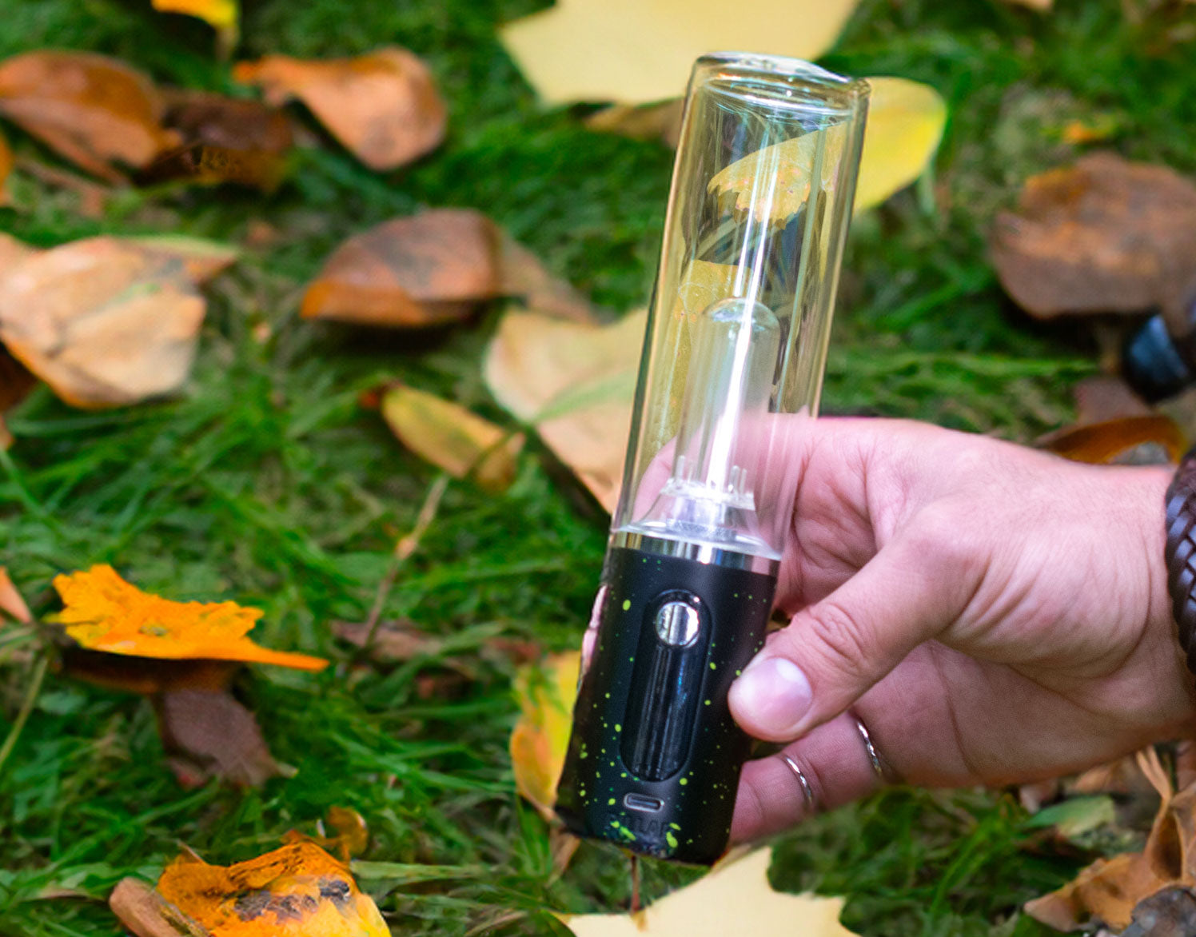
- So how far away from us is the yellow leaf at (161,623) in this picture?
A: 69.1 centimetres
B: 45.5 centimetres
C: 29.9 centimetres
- B
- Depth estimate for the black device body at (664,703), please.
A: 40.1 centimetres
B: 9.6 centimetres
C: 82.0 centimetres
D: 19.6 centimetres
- A
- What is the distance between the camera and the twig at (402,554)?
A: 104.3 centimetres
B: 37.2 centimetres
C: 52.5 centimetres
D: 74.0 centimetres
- C
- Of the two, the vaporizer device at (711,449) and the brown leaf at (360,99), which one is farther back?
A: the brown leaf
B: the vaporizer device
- A
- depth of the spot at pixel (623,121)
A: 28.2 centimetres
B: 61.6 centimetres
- B
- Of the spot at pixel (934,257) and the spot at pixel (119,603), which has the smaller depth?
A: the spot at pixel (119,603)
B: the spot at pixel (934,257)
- A
